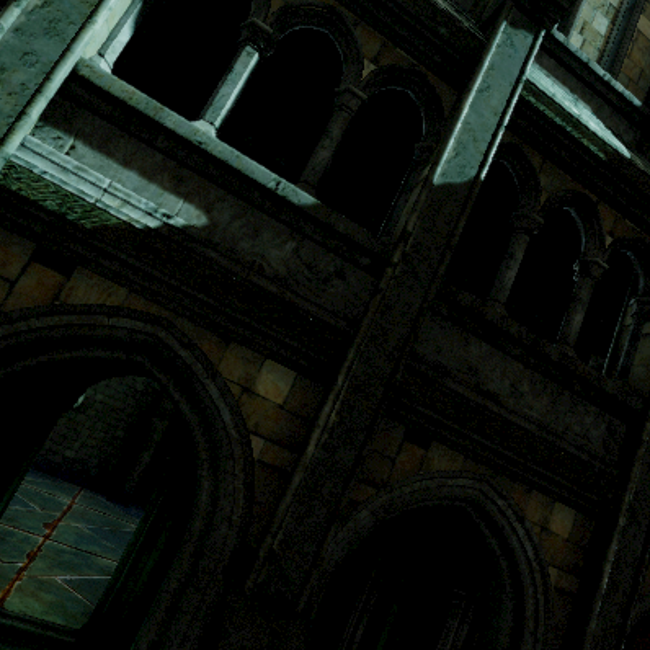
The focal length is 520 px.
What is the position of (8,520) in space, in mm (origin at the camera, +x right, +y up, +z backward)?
(-7230, -4530, -12615)

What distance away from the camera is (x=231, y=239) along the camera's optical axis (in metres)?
4.30

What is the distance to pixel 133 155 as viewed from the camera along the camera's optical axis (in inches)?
163

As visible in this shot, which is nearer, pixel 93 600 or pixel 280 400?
pixel 280 400

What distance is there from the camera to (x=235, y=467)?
4169 mm

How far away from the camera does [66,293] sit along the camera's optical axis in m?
3.92

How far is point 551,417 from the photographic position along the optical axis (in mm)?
5040

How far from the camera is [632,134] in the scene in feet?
24.8

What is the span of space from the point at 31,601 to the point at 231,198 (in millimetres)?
8640

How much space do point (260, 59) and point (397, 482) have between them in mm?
3950

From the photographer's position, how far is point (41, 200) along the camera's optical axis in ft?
12.2

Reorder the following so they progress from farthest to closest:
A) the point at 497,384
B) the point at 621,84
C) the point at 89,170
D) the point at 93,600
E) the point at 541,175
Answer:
the point at 93,600
the point at 621,84
the point at 541,175
the point at 497,384
the point at 89,170

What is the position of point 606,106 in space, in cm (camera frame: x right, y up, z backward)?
(417, 321, -747)

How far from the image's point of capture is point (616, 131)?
7472mm

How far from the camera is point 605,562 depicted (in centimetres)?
475

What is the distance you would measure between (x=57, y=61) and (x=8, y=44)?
0.30m

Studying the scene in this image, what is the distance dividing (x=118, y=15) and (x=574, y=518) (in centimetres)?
606

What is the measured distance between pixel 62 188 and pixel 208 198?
3.30ft

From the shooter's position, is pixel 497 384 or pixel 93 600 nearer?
pixel 497 384

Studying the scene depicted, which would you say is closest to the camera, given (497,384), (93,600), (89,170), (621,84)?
(89,170)

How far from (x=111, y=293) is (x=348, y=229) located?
6.26 ft

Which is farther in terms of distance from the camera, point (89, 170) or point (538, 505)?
point (538, 505)

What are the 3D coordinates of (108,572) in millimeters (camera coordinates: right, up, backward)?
(-4752, -5515, -11919)
